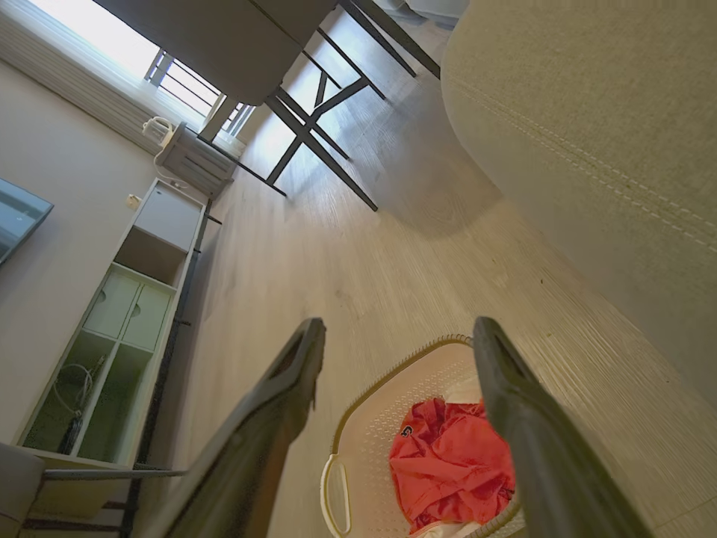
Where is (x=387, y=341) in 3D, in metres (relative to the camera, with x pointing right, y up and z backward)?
(0.065, -0.161, -0.815)

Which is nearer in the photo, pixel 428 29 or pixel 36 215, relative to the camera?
pixel 428 29

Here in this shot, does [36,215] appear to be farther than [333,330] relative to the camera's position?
Yes

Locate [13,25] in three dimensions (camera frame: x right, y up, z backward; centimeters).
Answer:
(-257.5, 181.7, -283.2)

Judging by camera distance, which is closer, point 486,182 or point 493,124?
point 493,124

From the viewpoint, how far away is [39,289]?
6.756 ft

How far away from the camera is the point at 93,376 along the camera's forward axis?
1800 mm

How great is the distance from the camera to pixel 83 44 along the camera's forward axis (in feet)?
10.310

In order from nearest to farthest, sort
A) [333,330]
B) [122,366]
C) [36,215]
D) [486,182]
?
[486,182], [333,330], [122,366], [36,215]

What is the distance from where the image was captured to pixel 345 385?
0.867m

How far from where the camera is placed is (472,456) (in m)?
0.461

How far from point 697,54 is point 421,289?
0.661 m

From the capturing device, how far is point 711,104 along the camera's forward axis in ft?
0.504

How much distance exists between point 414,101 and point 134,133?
3.031 metres

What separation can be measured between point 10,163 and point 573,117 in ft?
10.898

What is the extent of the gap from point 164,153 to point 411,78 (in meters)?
2.580

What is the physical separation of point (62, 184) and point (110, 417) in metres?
1.746

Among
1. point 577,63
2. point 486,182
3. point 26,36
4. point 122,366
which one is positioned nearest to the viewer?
point 577,63

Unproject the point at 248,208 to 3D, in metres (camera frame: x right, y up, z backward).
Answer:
(-0.725, 0.407, -2.532)

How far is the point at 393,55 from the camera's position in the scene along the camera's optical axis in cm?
136.3

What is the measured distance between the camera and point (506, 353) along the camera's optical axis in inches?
3.45

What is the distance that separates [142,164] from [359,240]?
301.6cm

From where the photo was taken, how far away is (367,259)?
1049 millimetres
